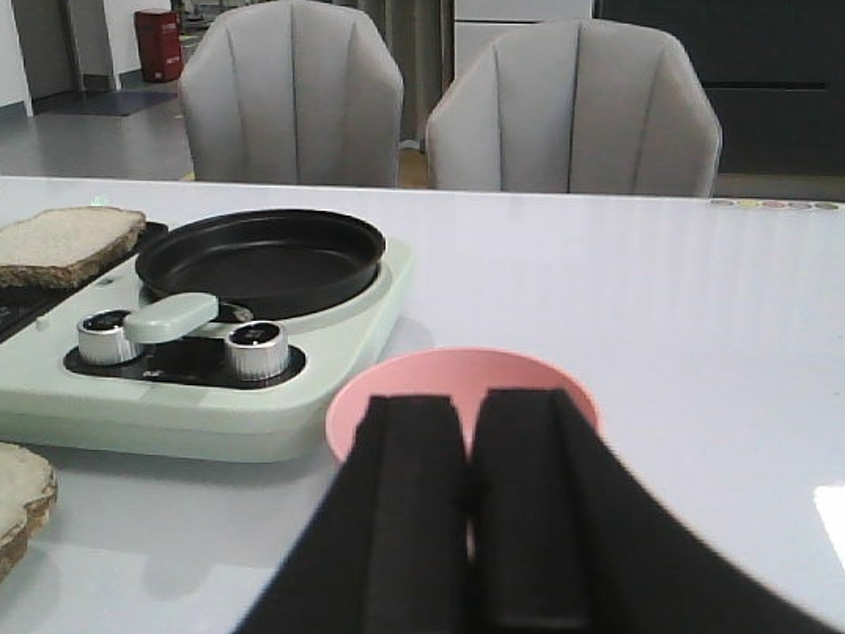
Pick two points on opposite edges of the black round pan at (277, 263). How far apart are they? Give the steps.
Real size ≈ 15.9 cm
Opposite edges: (136, 264), (378, 264)
Size in the image = 378 - 136 = 242 px
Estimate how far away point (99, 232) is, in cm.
58.4
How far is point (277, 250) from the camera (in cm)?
58.7
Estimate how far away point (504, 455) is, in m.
0.096
